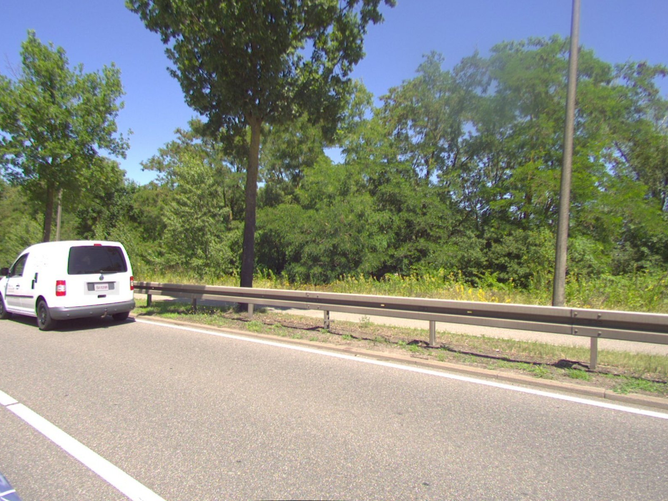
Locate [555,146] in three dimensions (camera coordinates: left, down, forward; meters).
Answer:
(-10.13, -4.65, 20.00)

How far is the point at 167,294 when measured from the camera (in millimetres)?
9828

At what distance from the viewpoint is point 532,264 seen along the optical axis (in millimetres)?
14658

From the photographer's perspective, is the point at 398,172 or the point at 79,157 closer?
the point at 79,157

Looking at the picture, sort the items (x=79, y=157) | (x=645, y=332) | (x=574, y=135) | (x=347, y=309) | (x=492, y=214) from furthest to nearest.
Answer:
1. (x=492, y=214)
2. (x=79, y=157)
3. (x=574, y=135)
4. (x=347, y=309)
5. (x=645, y=332)

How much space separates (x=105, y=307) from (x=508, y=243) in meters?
14.8

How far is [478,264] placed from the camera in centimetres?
1825

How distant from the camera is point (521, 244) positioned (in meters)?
16.8

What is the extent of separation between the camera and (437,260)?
18851mm

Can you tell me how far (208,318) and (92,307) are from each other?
2.42 m

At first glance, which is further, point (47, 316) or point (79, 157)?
point (79, 157)

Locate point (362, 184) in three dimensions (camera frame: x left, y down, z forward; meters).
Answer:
(-1.48, -3.45, 22.49)

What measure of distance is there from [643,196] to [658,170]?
681cm

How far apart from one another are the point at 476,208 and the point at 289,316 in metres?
15.7

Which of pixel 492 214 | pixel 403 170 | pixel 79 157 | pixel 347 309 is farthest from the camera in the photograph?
pixel 403 170

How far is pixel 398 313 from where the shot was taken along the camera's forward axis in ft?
20.5

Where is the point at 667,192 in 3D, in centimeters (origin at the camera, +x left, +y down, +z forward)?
(-1678, -286, 2238)

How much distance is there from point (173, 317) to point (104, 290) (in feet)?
6.80

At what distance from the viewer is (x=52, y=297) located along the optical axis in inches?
297

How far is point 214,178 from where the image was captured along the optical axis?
27476 mm

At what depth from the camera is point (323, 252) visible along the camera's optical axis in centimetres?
1828

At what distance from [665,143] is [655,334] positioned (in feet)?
70.3

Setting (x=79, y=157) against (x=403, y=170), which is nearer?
(x=79, y=157)
